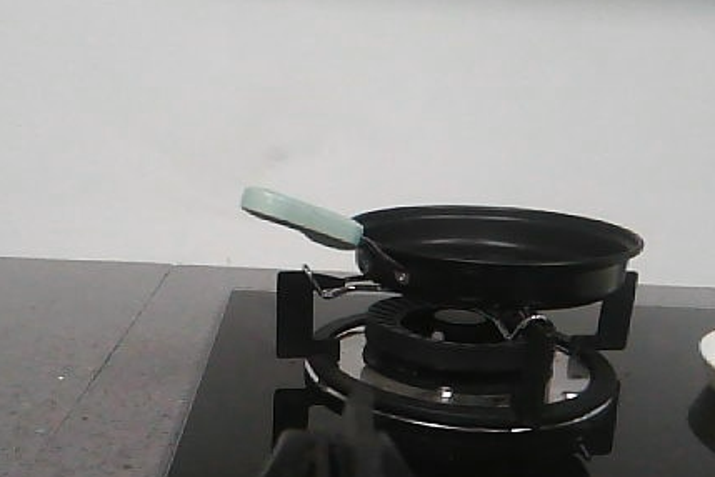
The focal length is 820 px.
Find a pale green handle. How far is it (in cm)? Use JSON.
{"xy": [329, 227], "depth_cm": 39.5}
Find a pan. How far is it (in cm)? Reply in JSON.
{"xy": [514, 274], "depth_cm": 39.1}
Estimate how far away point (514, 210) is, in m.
0.534
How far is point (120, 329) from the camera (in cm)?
54.7
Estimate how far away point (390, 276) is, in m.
0.411
